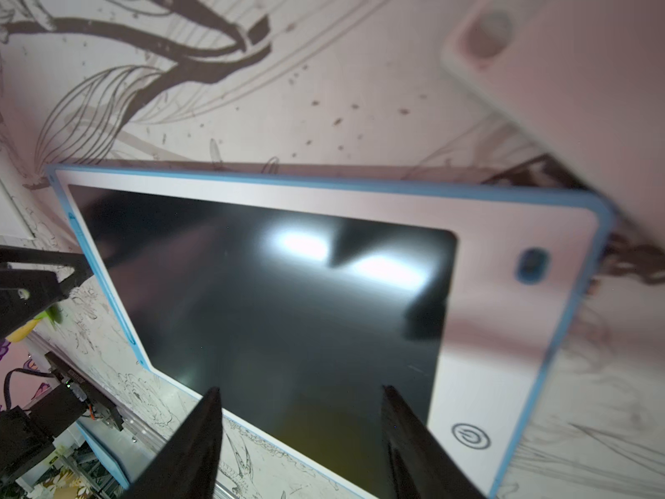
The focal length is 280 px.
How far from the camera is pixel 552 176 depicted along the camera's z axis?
7.6 cm

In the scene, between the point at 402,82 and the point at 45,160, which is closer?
the point at 402,82

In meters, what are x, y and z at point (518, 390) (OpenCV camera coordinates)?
(0.063, 0.045, 0.106)

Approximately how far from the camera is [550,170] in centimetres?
7.5

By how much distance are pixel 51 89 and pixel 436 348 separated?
230mm

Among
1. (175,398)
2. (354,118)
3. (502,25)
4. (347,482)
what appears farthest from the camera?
(175,398)

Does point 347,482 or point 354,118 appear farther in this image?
point 347,482

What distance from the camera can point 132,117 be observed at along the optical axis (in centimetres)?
12.2

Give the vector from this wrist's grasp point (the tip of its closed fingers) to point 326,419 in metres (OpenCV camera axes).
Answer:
(0.006, 0.043, 0.069)

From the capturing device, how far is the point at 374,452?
0.160m

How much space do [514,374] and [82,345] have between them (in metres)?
0.489

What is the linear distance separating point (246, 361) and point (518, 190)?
0.161m

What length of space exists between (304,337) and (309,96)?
100mm

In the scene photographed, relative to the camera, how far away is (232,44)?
0.090m

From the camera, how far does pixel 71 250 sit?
225 millimetres

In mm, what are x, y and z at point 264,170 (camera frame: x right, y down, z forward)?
(-27, -29, 107)

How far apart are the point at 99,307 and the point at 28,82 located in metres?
0.192

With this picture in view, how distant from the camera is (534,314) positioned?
9.2cm

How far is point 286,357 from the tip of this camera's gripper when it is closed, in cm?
5.9

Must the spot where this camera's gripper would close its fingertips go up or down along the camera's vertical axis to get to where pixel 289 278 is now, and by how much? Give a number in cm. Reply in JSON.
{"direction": "up", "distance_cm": 3.7}

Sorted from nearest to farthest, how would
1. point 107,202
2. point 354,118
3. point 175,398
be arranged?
point 354,118, point 107,202, point 175,398

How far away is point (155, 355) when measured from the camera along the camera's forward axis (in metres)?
0.236

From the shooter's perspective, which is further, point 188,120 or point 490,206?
point 188,120

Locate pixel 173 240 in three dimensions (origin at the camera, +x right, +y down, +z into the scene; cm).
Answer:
(-8.9, -0.5, 14.7)

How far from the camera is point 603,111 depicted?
0.221ft

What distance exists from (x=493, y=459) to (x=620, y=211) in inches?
4.07

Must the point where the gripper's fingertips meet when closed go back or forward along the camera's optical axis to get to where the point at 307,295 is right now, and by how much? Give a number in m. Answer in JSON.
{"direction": "forward", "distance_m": 0.029}
